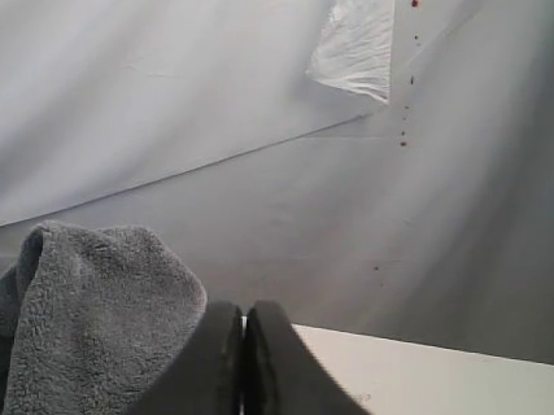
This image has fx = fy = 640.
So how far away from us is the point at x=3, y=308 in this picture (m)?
0.43
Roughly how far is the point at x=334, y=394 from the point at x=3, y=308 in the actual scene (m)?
0.40
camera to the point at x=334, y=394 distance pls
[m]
0.08
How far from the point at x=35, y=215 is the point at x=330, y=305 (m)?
0.61
